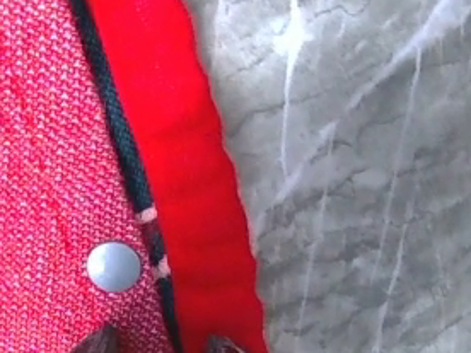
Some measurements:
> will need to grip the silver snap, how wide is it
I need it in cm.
1.2
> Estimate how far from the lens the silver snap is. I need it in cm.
14.1
